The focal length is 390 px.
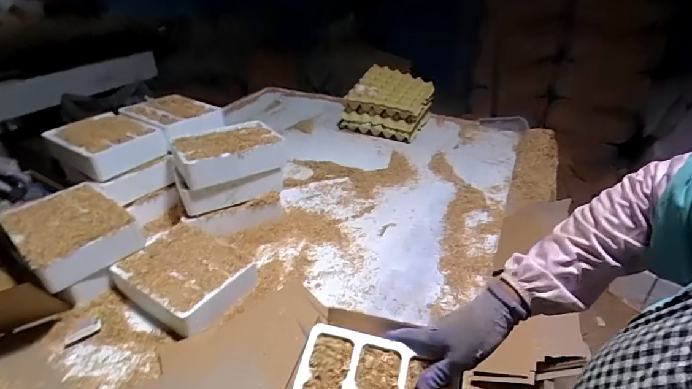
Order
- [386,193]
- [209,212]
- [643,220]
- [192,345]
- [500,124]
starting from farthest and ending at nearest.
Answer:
[500,124] → [386,193] → [209,212] → [192,345] → [643,220]

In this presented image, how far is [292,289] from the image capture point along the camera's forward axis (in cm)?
79.3

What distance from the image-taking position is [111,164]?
2.882 ft

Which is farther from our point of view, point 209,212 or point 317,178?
point 317,178

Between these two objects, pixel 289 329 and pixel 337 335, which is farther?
pixel 289 329

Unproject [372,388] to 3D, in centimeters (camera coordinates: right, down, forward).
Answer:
(2.9, 21.9, 43.6)

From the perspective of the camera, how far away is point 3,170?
836 mm

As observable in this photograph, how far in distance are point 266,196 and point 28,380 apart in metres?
0.541

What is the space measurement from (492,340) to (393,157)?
956 mm

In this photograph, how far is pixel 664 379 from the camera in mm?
213

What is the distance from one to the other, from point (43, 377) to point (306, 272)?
0.481m

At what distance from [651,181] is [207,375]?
673mm

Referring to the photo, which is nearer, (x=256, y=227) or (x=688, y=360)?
(x=688, y=360)

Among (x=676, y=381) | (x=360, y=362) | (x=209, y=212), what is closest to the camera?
(x=676, y=381)

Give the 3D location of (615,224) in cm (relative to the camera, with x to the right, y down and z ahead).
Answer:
(26.9, 3.0, 38.5)

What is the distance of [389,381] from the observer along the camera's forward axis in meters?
0.438

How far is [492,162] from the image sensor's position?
1332 mm

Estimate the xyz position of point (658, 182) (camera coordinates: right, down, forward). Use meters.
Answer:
(0.296, -0.011, 0.366)

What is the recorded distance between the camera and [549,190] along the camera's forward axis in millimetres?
1244

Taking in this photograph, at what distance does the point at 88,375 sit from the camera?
2.125 feet

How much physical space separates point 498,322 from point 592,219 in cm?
14.3

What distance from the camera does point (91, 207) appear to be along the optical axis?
0.795 m

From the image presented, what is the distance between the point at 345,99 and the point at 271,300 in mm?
868
